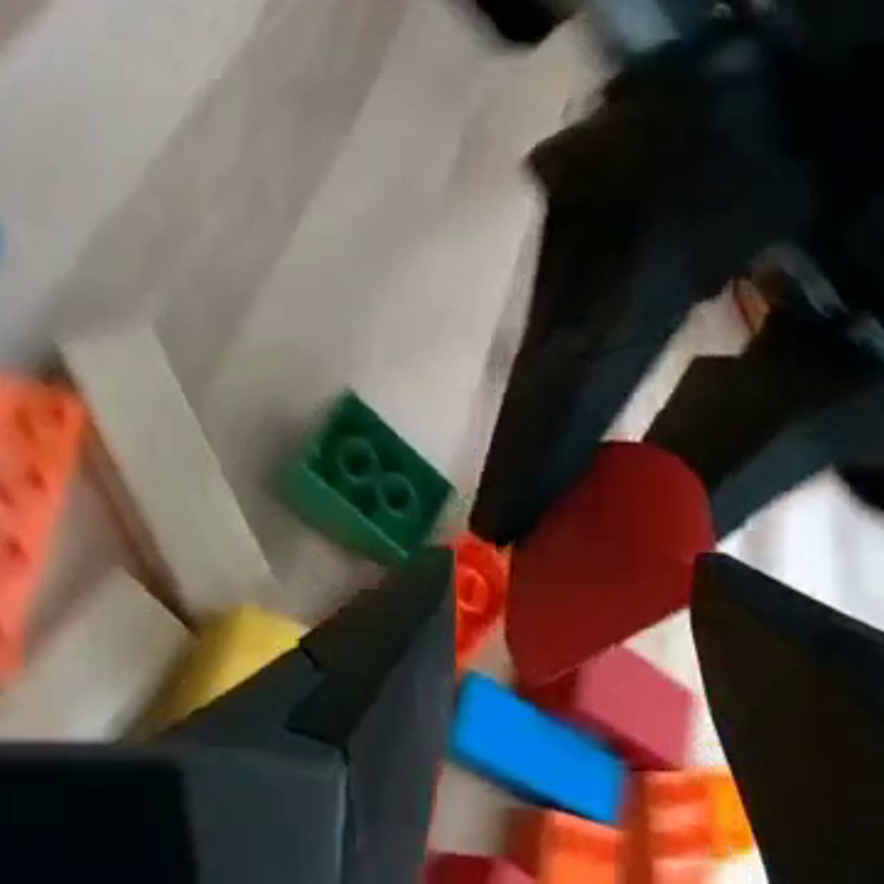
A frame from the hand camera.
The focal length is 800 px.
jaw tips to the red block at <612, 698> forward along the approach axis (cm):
12.5
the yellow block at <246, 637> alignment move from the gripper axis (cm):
7.2 to the left; 5.1 down
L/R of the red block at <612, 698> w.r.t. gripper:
right
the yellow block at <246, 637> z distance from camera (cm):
18.6
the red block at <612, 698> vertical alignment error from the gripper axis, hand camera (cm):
11.7 down
